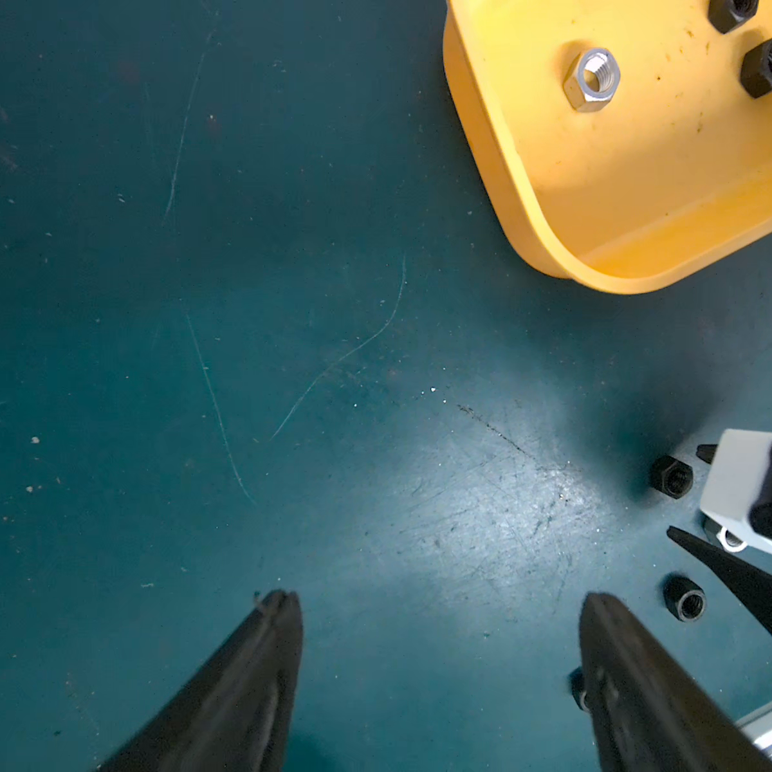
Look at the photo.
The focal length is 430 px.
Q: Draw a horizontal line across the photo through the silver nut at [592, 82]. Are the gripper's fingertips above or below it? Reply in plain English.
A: The gripper's fingertips appear below the silver nut at [592, 82] in the photo.
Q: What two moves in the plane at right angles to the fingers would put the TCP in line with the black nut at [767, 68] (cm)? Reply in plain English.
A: Just 17.5 cm right and 12.0 cm up.
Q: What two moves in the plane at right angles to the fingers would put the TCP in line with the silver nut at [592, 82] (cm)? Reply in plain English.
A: Just 7.9 cm right and 11.3 cm up.
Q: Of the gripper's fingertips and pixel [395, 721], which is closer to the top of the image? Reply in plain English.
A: The gripper's fingertips are nearer the top of the image than pixel [395, 721].
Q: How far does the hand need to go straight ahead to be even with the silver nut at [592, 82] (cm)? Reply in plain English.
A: 20.3 cm.
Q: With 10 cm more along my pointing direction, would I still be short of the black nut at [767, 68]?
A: yes
